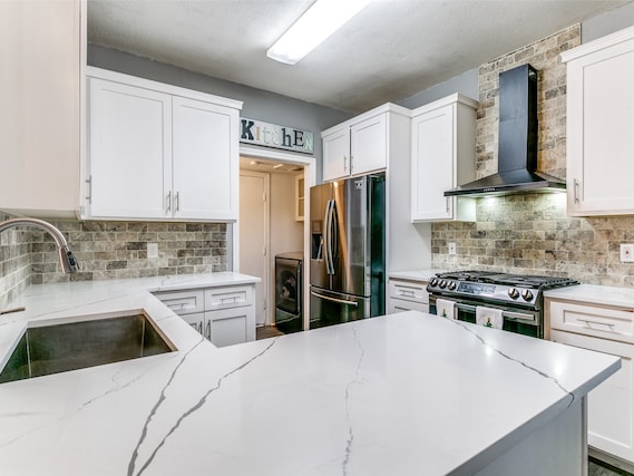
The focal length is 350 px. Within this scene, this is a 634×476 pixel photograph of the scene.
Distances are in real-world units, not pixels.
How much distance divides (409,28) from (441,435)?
104 inches

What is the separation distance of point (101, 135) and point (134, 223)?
70cm

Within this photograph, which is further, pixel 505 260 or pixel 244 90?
pixel 244 90

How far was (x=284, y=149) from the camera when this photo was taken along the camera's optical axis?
354 centimetres

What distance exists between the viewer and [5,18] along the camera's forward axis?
4.36ft

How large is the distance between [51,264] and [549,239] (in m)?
3.55

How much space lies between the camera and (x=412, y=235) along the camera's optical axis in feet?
10.7

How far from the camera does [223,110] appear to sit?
2802 millimetres

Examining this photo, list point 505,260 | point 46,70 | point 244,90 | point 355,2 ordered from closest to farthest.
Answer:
point 46,70 < point 355,2 < point 505,260 < point 244,90

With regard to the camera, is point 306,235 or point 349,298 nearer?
point 349,298

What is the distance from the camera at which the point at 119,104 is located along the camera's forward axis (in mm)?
2391

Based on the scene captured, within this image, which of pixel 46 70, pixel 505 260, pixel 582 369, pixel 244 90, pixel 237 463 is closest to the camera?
pixel 237 463

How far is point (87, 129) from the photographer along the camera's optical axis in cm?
229

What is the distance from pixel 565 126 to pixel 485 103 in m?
0.72

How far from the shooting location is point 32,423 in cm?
62

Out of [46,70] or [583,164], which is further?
[583,164]

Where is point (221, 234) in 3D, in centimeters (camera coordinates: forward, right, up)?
(313, -85, 3)

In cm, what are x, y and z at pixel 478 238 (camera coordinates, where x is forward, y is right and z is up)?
(304, 140, 0)

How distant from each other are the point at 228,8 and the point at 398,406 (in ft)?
8.17

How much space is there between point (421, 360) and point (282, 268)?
3823 mm

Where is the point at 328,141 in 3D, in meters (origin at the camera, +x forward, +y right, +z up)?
(3.75, 0.12, 1.04)

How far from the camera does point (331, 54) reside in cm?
280

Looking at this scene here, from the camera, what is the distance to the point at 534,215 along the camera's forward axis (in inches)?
104
